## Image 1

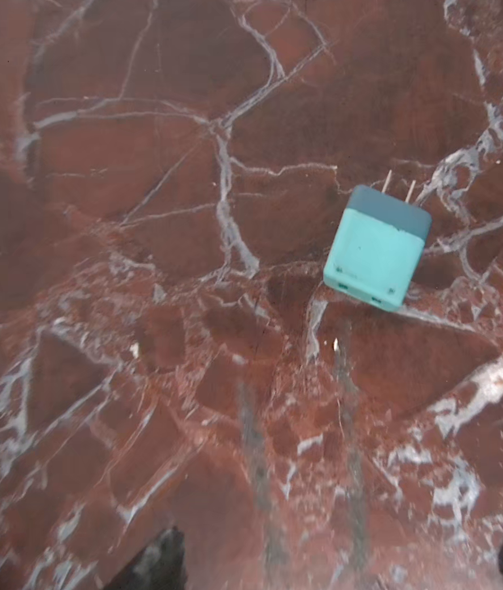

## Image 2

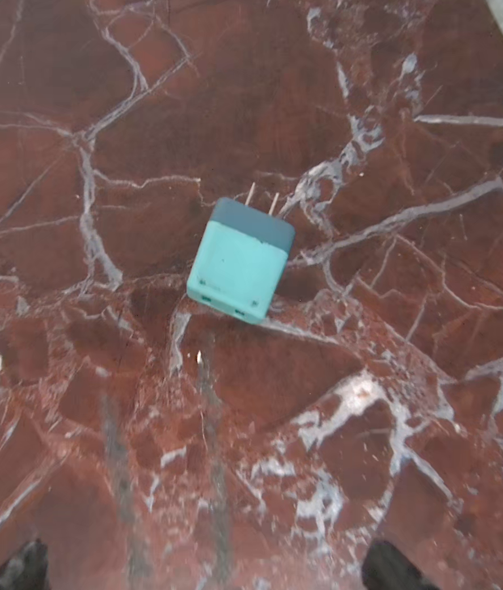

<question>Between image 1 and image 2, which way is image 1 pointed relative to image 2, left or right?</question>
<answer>left</answer>
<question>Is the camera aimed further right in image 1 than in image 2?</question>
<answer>no</answer>
